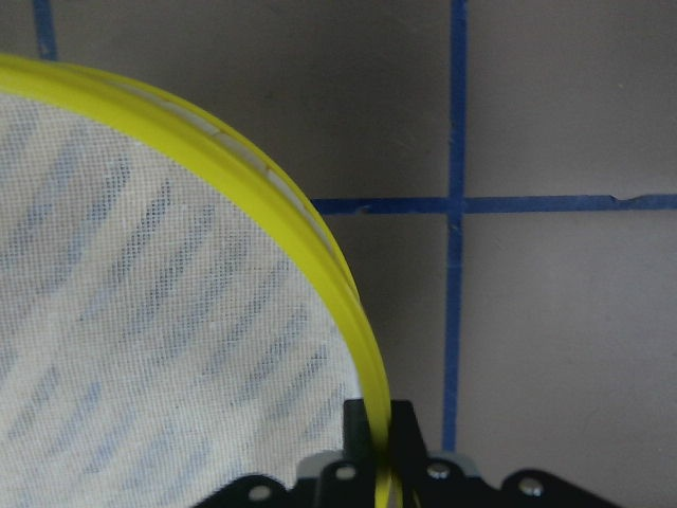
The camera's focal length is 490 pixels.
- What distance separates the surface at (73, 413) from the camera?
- Close to 0.166 metres.
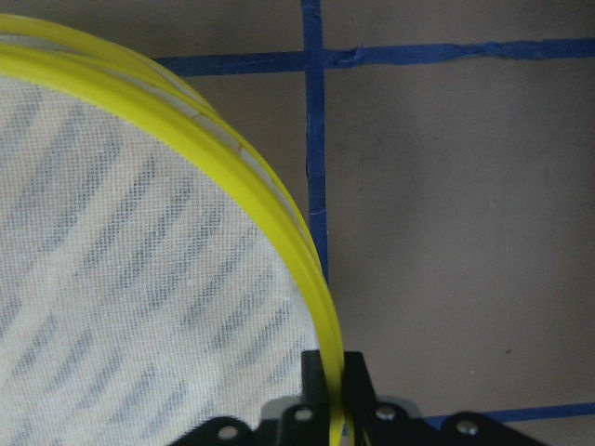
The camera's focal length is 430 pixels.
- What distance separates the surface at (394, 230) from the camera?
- Close to 0.258 metres.
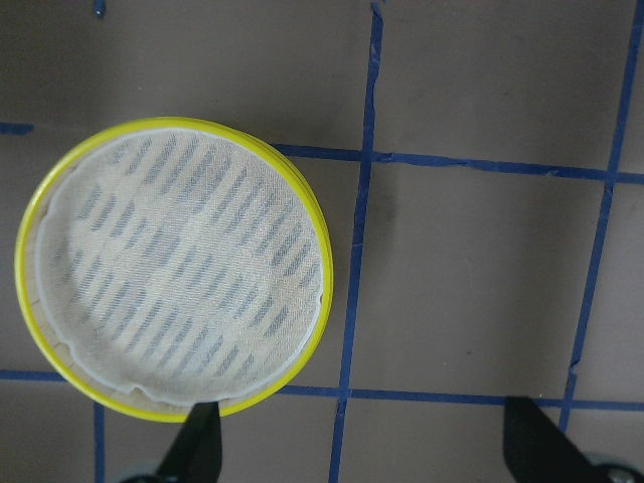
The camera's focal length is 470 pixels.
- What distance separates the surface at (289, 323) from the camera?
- Close to 0.370 metres.
